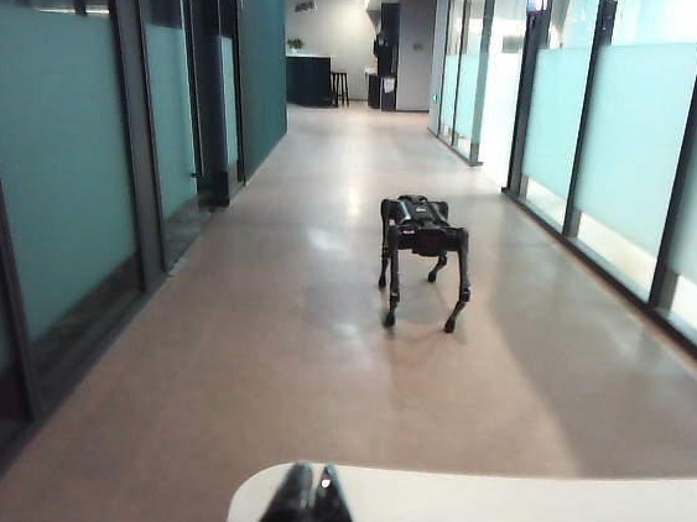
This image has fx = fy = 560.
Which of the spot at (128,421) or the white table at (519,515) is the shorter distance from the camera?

the white table at (519,515)

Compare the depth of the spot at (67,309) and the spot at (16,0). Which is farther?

the spot at (67,309)

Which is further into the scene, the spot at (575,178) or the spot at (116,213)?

the spot at (575,178)

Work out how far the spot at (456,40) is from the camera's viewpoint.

roughly 5.37 m

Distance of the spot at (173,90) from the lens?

roughly 2.72 m

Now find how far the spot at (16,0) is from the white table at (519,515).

roughly 1.73 m

